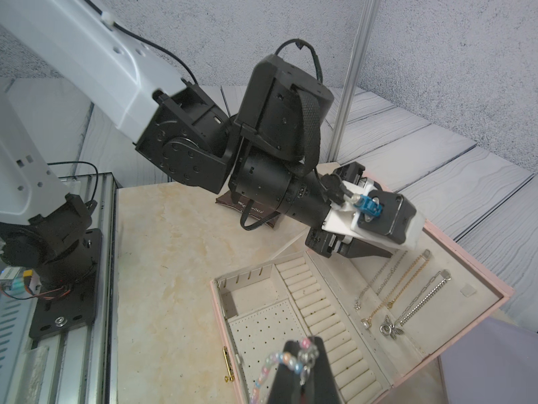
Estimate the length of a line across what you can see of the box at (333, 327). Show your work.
Physical size: about 30.8 cm
Endpoints: (226, 354), (507, 285)
Size in the image = sqrt((507 - 226)^2 + (354 - 285)^2) = 289 px
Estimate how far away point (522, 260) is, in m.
0.461
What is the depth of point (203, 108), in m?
0.198
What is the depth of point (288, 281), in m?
0.373
